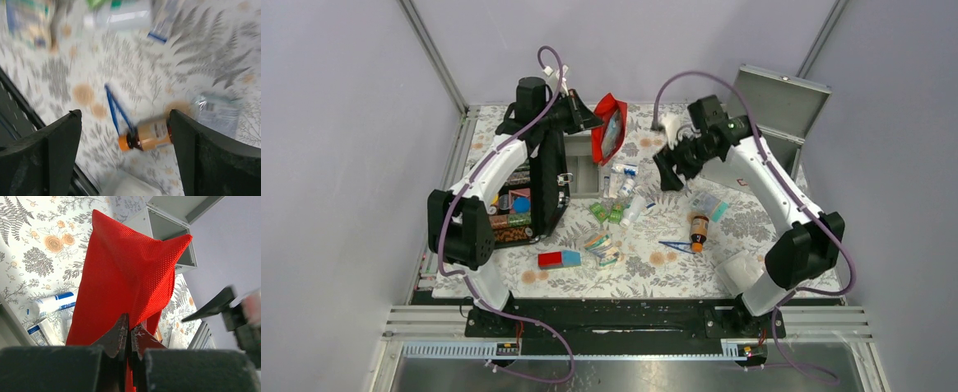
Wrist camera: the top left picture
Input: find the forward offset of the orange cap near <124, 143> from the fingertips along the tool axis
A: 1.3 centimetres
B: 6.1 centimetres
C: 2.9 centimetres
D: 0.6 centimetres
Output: B
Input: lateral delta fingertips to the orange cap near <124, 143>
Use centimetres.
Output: Left 0.2 centimetres.
